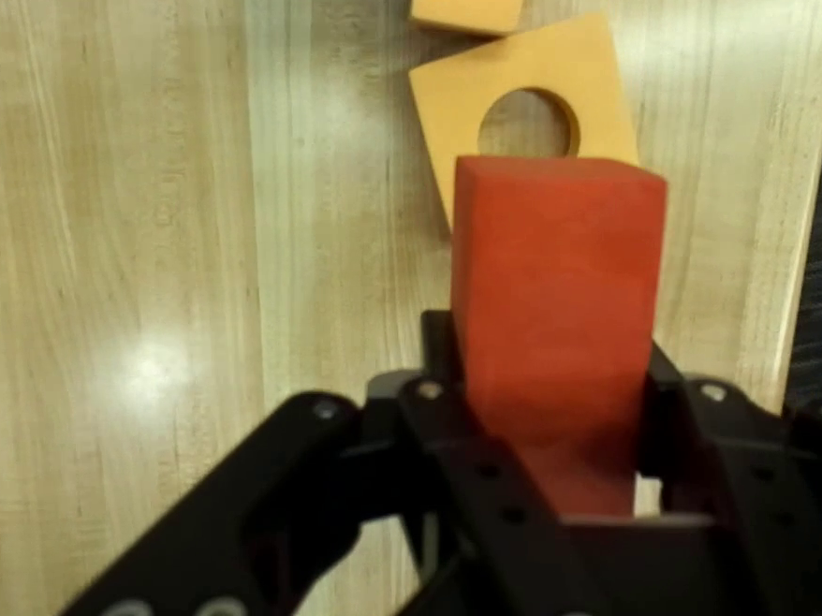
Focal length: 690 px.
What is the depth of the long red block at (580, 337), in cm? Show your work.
Real span ≈ 3.8 cm
Endpoints: (456, 332), (651, 340)
Apparent span = sqrt((651 - 456)^2 + (340 - 332)^2) = 195 px
Distance from the camera = focal length * real span / apparent span = 690 * 3.8 / 195 = 13.4 cm
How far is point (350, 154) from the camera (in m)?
0.283
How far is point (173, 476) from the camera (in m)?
0.323
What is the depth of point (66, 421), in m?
0.317
